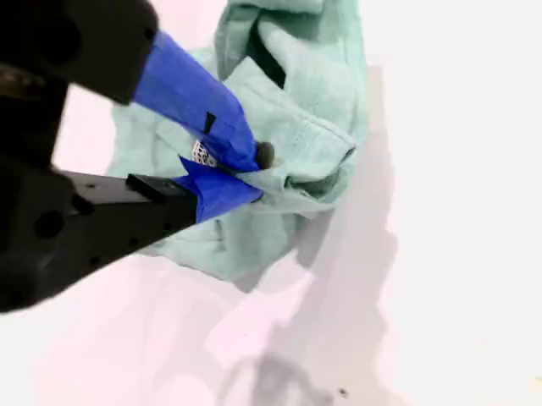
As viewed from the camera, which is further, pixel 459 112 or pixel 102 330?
pixel 102 330

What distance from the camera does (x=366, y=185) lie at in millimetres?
141

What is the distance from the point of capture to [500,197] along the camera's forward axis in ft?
0.372

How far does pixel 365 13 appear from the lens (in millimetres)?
147

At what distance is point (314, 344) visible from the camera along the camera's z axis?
0.509ft

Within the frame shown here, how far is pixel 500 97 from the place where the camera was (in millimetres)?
115

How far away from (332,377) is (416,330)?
0.046m

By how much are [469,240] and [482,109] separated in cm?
4.7

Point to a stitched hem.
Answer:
[327, 130]

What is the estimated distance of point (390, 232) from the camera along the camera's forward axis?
134 mm

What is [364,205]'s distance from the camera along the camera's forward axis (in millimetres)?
141

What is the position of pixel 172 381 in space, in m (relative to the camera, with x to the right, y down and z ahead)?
(-0.067, 0.115, 0.218)

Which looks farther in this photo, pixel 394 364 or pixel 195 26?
pixel 195 26

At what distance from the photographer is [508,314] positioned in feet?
0.362

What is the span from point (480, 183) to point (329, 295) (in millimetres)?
76

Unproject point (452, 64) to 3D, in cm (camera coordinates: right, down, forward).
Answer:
(6.8, -5.4, 12.5)

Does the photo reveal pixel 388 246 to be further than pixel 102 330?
No
